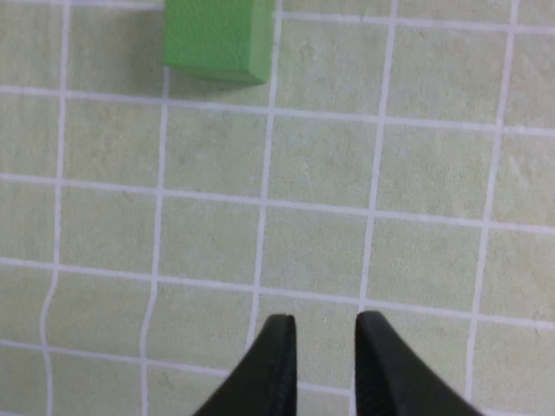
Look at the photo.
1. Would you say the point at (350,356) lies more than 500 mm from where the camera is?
No.
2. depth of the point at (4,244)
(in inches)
Its depth is about 10.3 in.
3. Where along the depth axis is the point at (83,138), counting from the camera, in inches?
It's roughly 9.8 in from the lens.
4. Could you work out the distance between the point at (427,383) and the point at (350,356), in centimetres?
Estimated: 15.7 cm.
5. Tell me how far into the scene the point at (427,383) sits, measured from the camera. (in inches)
Depth: 3.3 in.
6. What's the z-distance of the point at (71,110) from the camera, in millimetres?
The camera is 249 mm from the point at (71,110).
